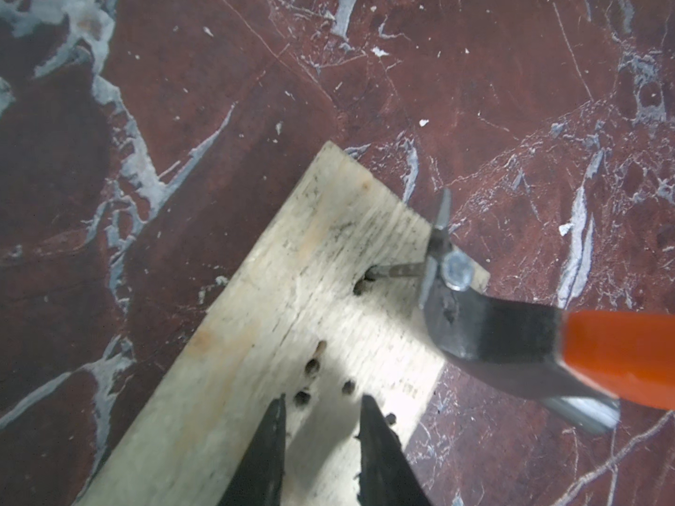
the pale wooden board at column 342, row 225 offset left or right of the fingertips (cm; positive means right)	0.7
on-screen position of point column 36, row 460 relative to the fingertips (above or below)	below
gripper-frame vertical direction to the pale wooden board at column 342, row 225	up
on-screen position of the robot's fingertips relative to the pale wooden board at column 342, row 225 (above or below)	below
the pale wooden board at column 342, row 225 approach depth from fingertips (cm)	3.5
